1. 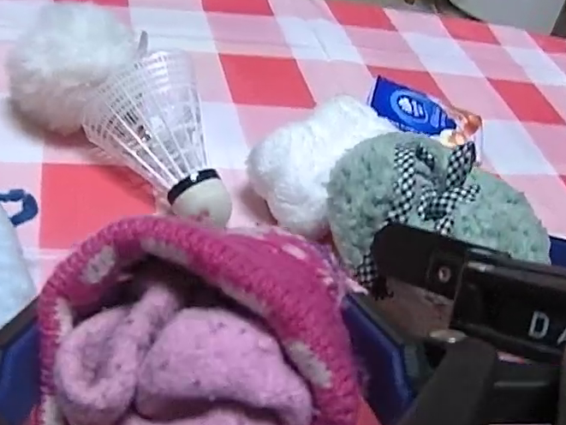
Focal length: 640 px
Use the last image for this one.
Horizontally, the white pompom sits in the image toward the left.
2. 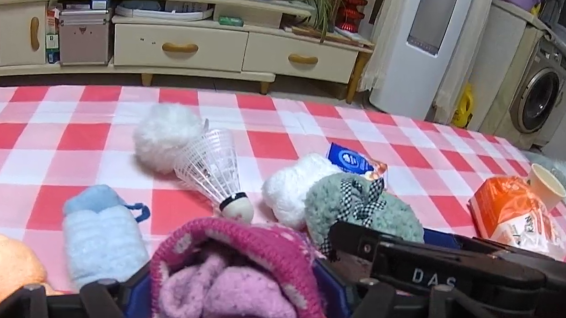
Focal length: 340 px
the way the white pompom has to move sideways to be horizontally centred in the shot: right.
